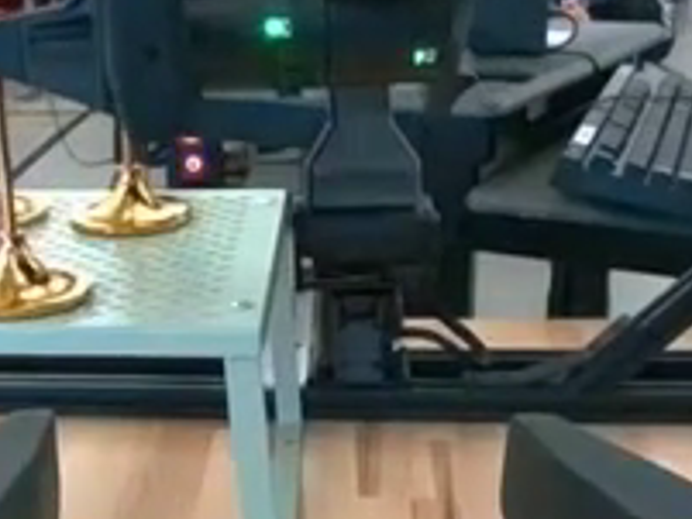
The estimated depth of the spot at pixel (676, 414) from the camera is 0.726 m.
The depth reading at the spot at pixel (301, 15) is 0.440 m.
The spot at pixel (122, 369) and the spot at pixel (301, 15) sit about 0.376 m from each other.
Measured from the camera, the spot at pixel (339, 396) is 0.716 m away.
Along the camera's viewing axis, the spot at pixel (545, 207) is 0.986 m out.
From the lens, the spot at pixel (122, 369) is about 0.747 m away.
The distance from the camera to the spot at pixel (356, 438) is 0.701 m.
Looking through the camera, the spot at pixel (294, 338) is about 0.665 m away.
